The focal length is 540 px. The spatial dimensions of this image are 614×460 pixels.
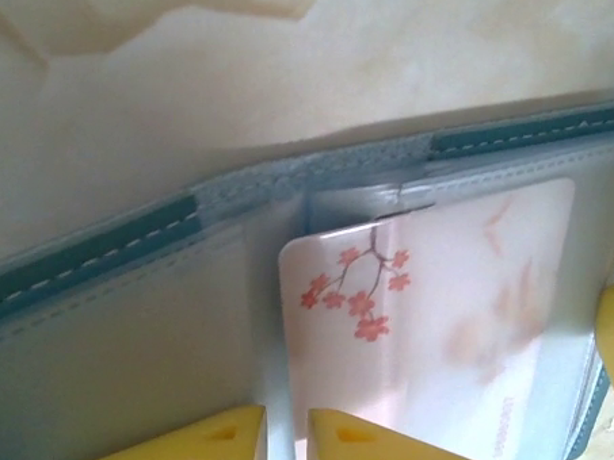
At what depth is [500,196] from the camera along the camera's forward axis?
0.307 ft

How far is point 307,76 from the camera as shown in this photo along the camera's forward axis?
0.079 metres

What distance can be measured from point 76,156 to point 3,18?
1.9cm

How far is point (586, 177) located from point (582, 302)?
31mm

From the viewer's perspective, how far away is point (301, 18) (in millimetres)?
75

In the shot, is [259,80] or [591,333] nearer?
[259,80]

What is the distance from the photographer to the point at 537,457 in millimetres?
135

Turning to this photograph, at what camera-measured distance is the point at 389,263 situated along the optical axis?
0.292ft

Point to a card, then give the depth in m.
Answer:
[441,315], 0.098 m

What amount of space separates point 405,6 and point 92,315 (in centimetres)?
6.5

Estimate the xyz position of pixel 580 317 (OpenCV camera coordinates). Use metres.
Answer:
(0.060, 0.019, 0.118)

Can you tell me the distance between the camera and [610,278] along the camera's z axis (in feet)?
0.384

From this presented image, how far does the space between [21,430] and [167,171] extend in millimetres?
45

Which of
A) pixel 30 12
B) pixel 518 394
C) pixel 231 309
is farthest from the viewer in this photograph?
pixel 518 394

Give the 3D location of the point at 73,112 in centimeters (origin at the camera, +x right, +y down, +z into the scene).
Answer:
(-3.1, -1.6, 7.0)

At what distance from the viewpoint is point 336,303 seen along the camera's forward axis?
0.088m

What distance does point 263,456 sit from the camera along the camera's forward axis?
0.085m

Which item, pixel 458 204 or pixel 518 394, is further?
pixel 518 394
